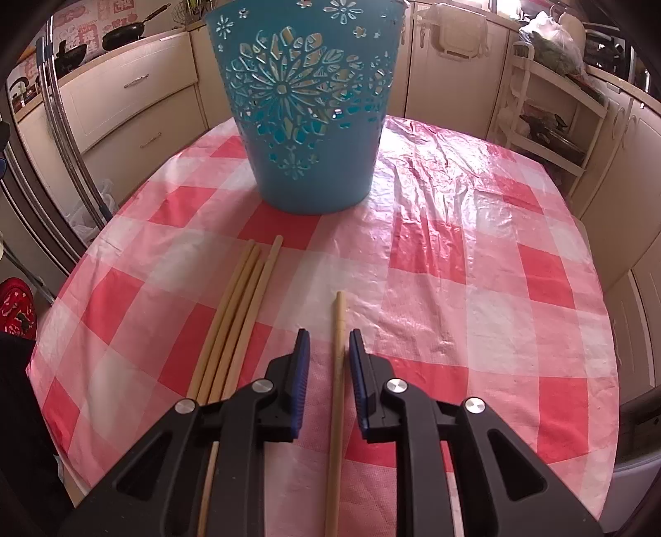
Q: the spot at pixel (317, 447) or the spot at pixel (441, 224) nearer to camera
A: The spot at pixel (317, 447).
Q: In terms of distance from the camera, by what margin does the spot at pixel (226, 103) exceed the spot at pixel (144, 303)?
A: Roughly 90.3 centimetres.
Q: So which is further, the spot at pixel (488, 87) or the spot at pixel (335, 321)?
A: The spot at pixel (488, 87).
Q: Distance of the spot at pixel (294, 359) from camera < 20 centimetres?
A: Yes.
